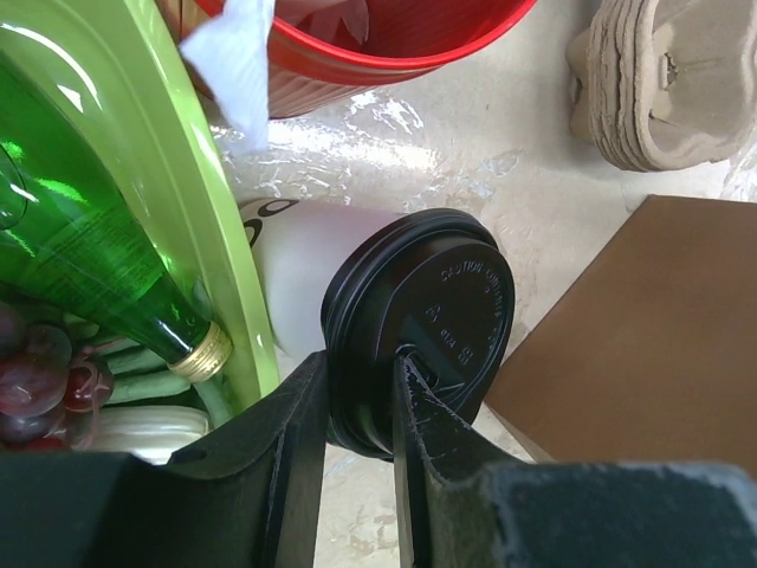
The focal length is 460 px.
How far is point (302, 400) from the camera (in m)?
0.102
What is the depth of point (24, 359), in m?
0.146
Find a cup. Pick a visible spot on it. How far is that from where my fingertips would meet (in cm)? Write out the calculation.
Where the fingertips would meet: at (360, 364), depth ≈ 14.8 cm
Cup: at (367, 284), depth ≈ 13.6 cm
Forward = object depth − fingertip depth = 13.6 − 14.8 = -1.2 cm
Right of the fingertips ≈ 0.3 cm
Down from the fingertips ≈ -2.5 cm
Distance = √(forward² + right² + down²) = √((-1.2)² + 0.3² + (-2.5)²) = 2.8 cm
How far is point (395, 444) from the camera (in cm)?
11.7
